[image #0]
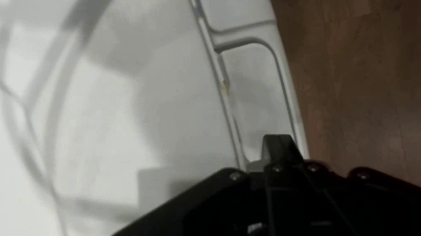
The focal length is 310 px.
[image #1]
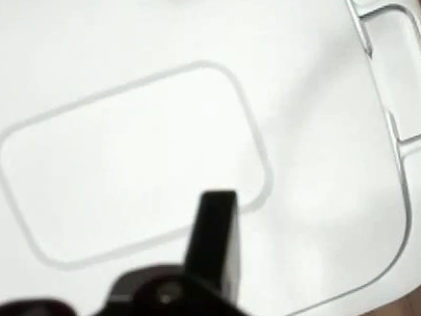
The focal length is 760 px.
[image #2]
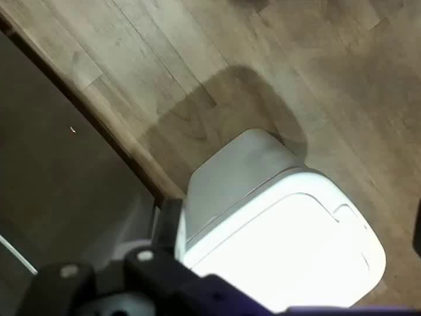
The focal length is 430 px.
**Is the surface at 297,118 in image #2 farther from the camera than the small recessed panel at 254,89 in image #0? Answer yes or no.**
yes

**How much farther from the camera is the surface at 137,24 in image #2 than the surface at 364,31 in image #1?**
0.770 m

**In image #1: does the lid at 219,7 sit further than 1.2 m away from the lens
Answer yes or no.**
no

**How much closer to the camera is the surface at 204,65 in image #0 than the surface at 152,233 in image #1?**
0.329 m

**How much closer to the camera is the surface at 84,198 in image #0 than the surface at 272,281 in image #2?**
0.639 m

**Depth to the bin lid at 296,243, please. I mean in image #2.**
0.799 m

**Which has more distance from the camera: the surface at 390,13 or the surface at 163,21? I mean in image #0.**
the surface at 390,13

